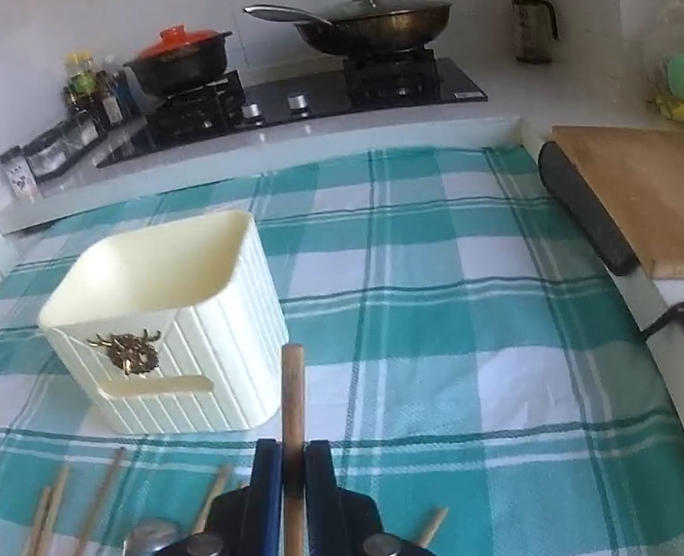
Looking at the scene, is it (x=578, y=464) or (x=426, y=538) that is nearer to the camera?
(x=426, y=538)

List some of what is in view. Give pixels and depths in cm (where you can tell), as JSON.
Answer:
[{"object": "wooden cutting board", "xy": [673, 202], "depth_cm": 37.3}, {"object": "holder", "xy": [174, 325], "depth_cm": 28.2}, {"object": "wooden chopstick", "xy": [292, 395]}]

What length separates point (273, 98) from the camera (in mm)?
965

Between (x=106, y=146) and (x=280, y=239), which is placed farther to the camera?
(x=106, y=146)

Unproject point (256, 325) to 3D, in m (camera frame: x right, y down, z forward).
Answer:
(-0.060, 0.033, 0.328)

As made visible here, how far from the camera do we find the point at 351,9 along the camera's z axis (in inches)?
31.21

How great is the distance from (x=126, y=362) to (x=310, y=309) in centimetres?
20.0

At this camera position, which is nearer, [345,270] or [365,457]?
[365,457]

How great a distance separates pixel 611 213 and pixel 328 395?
0.312m

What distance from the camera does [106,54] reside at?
3.745ft

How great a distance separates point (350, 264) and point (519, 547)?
0.334 m

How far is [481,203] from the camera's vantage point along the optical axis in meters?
0.573

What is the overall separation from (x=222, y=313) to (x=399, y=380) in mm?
152

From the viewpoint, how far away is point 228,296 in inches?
11.32

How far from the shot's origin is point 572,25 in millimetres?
820

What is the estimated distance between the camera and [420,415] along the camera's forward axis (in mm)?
332

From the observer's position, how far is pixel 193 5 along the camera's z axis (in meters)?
1.080

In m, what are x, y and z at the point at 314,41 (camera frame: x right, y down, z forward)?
(-0.043, -0.469, 0.848)
